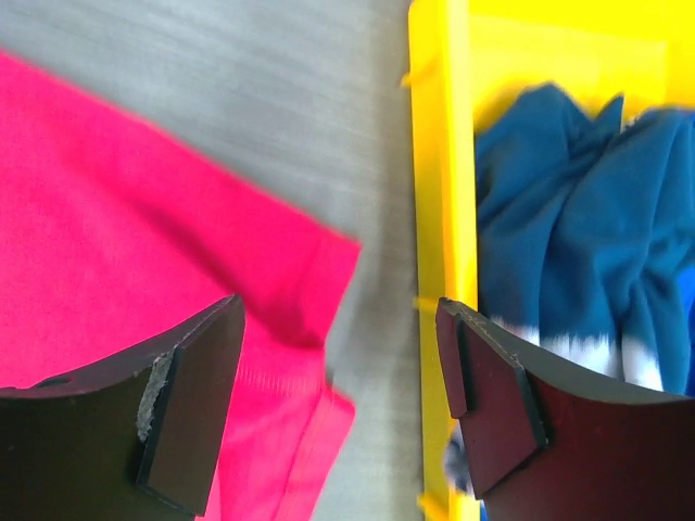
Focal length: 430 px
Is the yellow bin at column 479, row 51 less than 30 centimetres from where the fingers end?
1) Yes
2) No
1)
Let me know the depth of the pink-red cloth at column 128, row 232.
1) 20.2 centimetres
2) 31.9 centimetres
1)
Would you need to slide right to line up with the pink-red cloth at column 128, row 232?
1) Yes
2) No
2)
